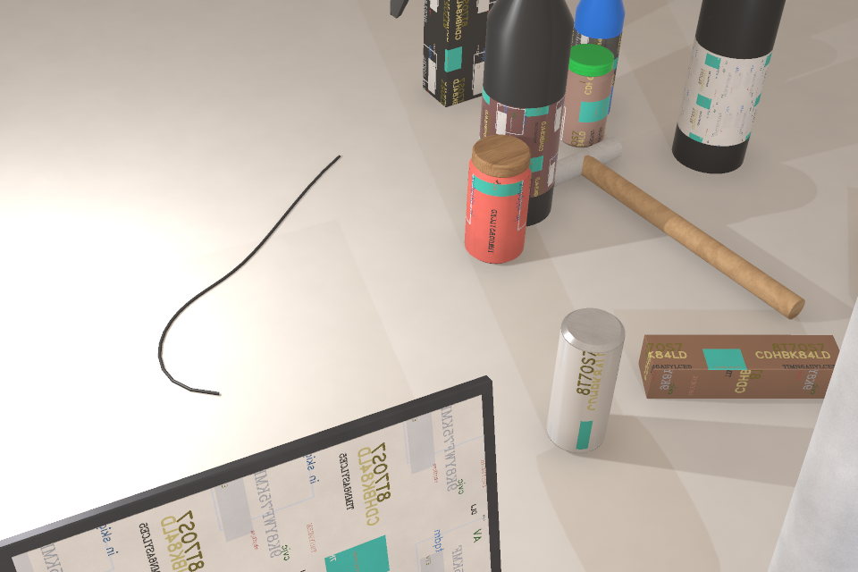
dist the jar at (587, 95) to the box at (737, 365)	0.424 m
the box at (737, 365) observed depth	0.974 m
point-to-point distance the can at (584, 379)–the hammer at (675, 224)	0.349 m
